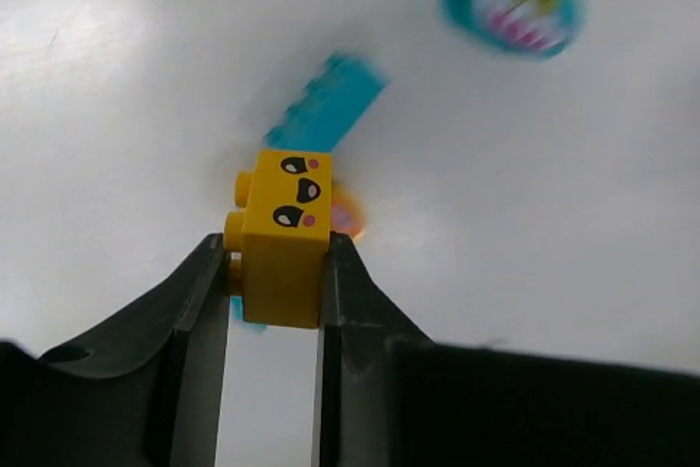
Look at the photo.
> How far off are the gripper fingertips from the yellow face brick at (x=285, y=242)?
My estimate: 18 mm.
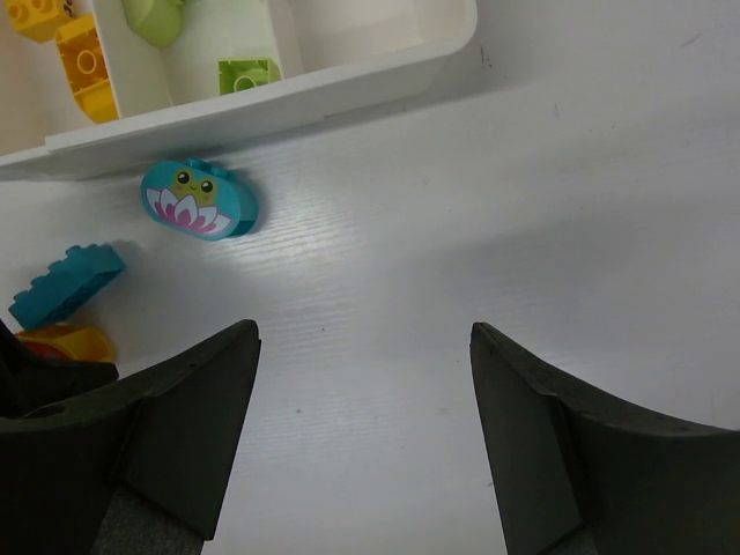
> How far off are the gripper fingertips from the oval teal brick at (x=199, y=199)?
My estimate: 167 mm.
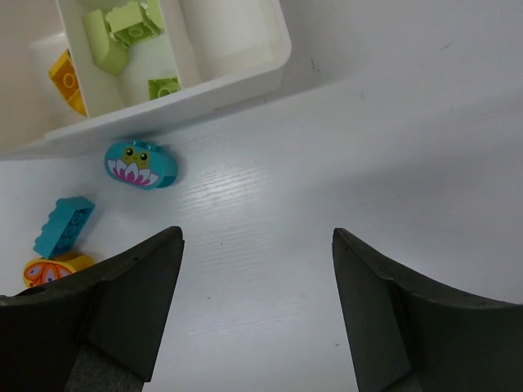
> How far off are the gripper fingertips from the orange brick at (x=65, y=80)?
My estimate: 283 mm.
